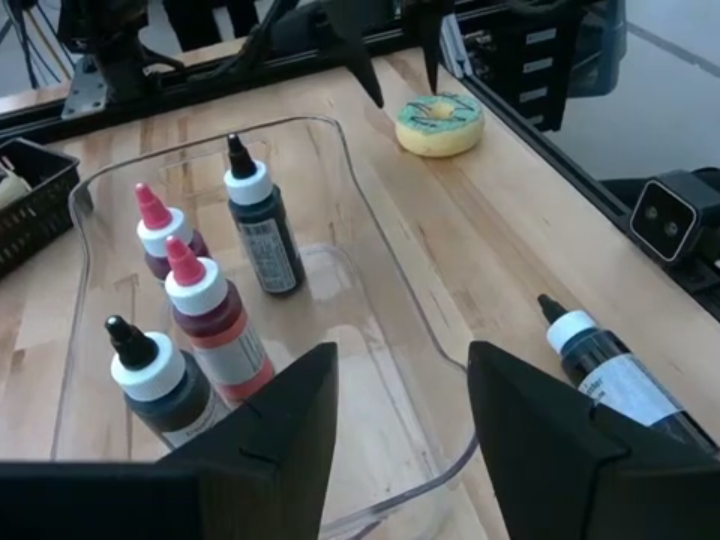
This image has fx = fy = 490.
### Which is farther out, point [327, 261] or point [24, 191]? Return JSON.
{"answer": "point [24, 191]"}

### Can you tell how far point [639, 21] is from the camera? Give it in inches. Return JSON.
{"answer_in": 95.9}

### Tell me how far into the scene point [315, 150] sits, measured from the camera. Give it in inches. Return JSON.
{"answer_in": 19.1}

### Tell me how far into the scene point [479, 461] sits, measured from the camera. Give it in inches. Return JSON.
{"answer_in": 10.1}

